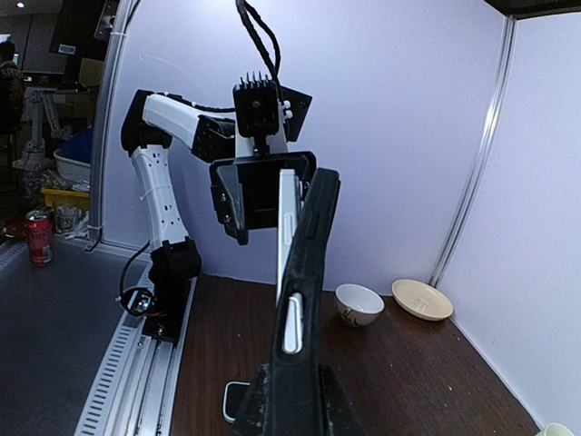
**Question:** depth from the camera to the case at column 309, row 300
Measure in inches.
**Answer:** The camera is 3.3in from the case at column 309, row 300.

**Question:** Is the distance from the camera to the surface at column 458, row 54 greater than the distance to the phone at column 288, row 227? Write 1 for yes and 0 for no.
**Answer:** 1

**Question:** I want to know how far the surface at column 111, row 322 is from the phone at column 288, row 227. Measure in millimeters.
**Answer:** Close to 529mm.

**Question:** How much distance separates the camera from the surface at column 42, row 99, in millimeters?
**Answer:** 875mm or so.

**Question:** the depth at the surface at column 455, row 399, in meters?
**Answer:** Around 0.483m.

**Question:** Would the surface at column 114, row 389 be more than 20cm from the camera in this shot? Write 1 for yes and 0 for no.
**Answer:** 1

